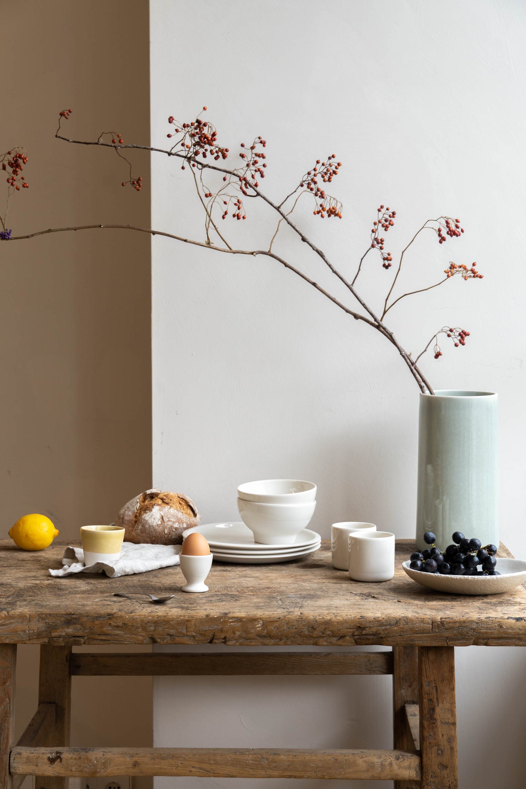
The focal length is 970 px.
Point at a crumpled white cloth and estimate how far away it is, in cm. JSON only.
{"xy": [122, 563], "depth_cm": 153.0}
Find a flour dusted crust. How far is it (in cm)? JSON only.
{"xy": [158, 518], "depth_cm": 167.0}
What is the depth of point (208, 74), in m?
1.839
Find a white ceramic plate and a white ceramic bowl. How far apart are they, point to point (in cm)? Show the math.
White ceramic plate: at (246, 536), depth ≈ 168.5 cm
White ceramic bowl: at (275, 520), depth ≈ 159.0 cm
Offset across the image ≈ 6.4 cm
Depth offset = 168.5 - 159.0 = 9.5 cm
Distance = √(offset across the image² + depth offset²) = √(6.4² + 9.5²) = 11.5 cm
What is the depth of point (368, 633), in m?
1.343
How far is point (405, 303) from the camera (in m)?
1.840
